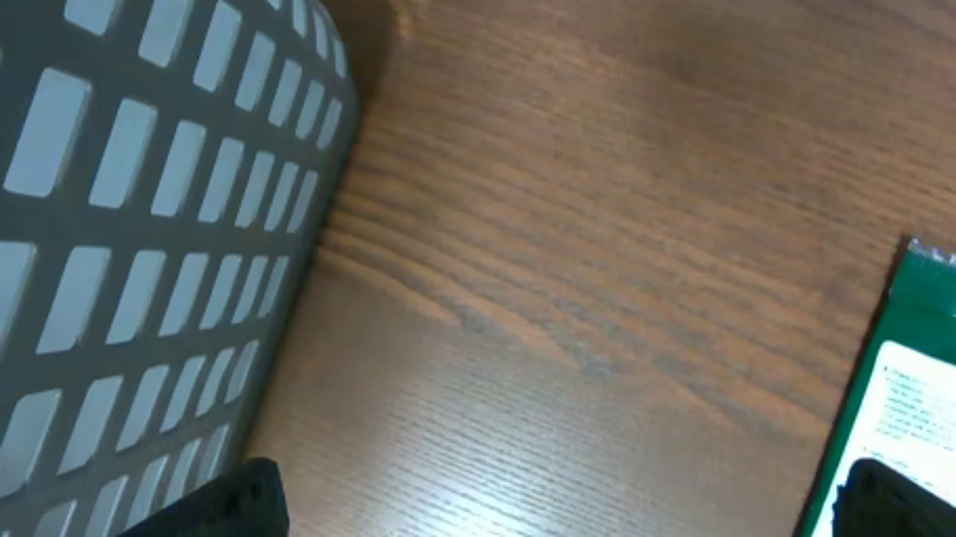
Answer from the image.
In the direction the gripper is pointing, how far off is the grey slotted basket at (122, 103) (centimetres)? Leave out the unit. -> 8.4
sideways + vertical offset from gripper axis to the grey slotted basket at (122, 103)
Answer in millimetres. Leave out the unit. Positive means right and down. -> -100, -35
